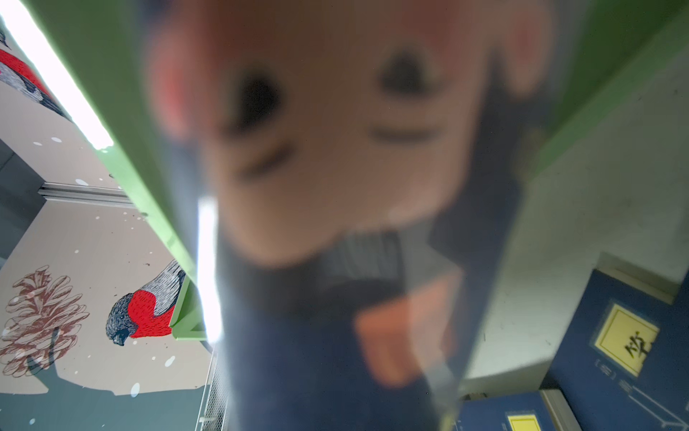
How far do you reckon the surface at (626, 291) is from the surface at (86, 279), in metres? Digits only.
0.994
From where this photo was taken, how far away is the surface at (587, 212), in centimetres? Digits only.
17.7
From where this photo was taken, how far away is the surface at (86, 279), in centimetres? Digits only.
64.2
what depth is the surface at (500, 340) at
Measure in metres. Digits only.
0.240
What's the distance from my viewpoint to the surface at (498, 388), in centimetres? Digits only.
23.6
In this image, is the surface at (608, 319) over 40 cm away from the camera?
no
